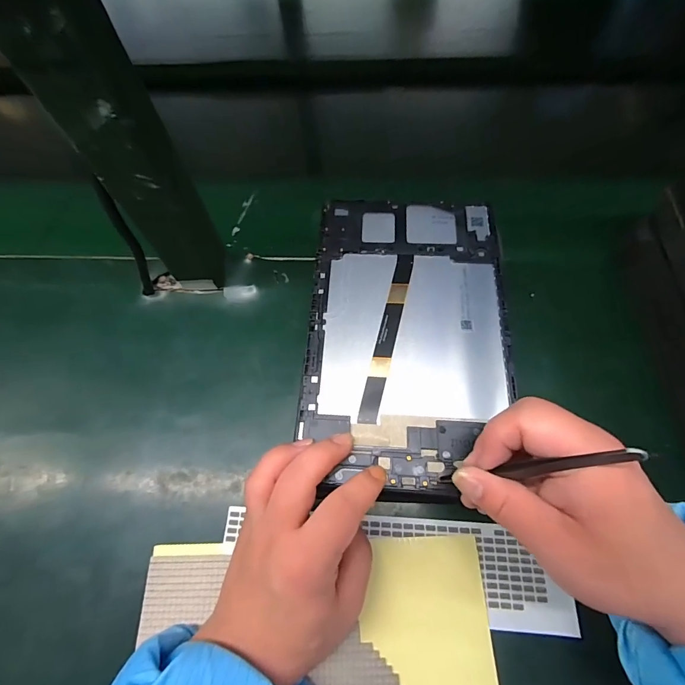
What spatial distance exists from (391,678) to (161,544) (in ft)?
0.599

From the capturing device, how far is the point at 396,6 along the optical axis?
85.2cm

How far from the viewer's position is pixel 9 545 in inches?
11.33

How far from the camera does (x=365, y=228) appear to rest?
32.7 centimetres

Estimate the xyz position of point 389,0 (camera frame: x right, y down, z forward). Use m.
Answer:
(0.106, -0.767, 0.847)

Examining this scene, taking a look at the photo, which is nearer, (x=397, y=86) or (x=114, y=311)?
(x=114, y=311)

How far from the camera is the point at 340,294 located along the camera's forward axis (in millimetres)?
301

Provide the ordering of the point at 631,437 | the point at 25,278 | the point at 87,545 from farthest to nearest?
1. the point at 25,278
2. the point at 631,437
3. the point at 87,545

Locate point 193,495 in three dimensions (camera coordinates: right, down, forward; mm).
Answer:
(-115, 118, 292)

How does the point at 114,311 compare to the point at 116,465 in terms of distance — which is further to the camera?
the point at 114,311

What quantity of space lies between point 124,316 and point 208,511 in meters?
0.202

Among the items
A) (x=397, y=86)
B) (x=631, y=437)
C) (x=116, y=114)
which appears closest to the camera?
(x=116, y=114)

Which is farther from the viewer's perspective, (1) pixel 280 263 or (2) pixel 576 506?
(1) pixel 280 263

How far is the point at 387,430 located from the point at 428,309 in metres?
0.098

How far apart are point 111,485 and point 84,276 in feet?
0.686

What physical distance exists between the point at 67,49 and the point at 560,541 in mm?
335

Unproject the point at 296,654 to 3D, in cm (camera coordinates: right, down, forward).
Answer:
(-2.4, 16.5, 20.0)

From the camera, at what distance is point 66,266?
0.381m

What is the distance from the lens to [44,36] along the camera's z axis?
0.180m

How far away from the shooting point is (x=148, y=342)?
349 millimetres

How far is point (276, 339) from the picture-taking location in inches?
13.76

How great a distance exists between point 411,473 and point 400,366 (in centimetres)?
7.4

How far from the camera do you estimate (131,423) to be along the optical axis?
12.72 inches
